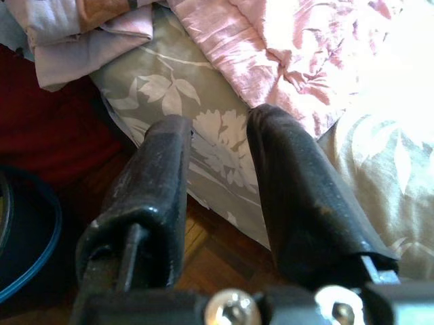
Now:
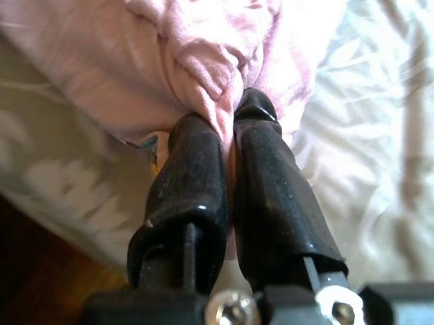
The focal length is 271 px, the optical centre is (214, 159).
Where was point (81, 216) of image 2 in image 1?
[226, 148]
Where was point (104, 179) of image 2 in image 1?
hidden
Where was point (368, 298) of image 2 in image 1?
on the gripper
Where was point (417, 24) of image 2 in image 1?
out of view
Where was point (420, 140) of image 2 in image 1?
out of view
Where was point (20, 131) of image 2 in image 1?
[192, 93]
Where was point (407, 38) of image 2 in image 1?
out of view
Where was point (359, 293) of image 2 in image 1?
on the gripper
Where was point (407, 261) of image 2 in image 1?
out of view
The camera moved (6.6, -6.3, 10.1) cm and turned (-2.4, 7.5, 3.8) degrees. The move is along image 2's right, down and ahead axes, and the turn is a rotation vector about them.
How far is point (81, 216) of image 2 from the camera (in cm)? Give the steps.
Match in image 1: (226, 148)
Lens distortion: small
Without the rotation = (226, 148) rotated by (2.4, -7.5, -3.8) degrees = (189, 137)
Disparity in x = 189 - 81 = 108 px
Pixels from centre = 189 - 214 = -25 px
Depth = (focal length · move right - pixels from centre · move ahead) / disparity = (271 · 6.6 - (-25) · 10.1) / 108 = (1788.6 - (-252.5)) / 108 = 2041.1 / 108 = 18.9 cm
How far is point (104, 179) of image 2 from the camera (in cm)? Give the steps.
Match in image 1: hidden, so can't triangulate
Estimated depth ≈ 16.6 cm
